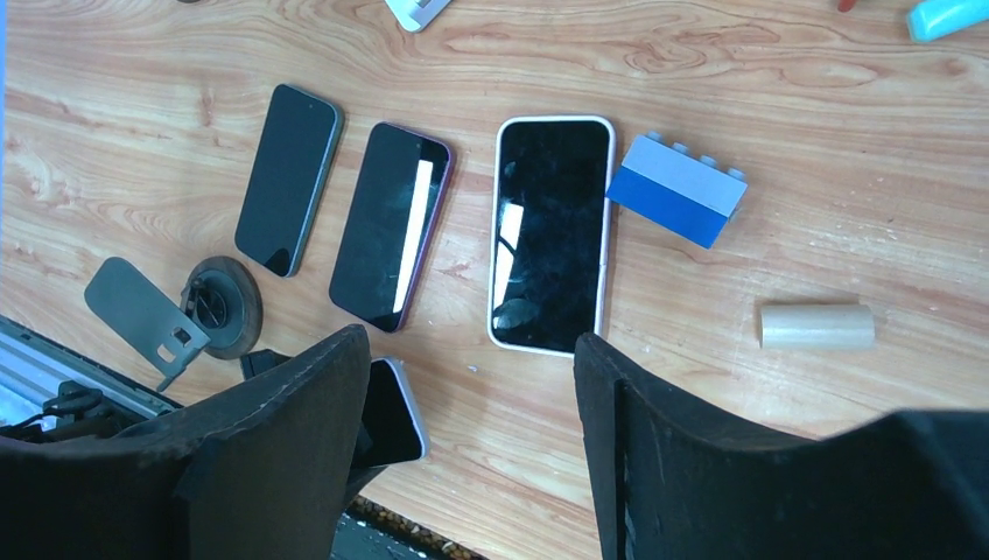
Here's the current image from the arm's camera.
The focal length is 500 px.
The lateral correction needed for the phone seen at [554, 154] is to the right.
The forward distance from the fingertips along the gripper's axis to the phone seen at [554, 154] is 17.8 centimeters.
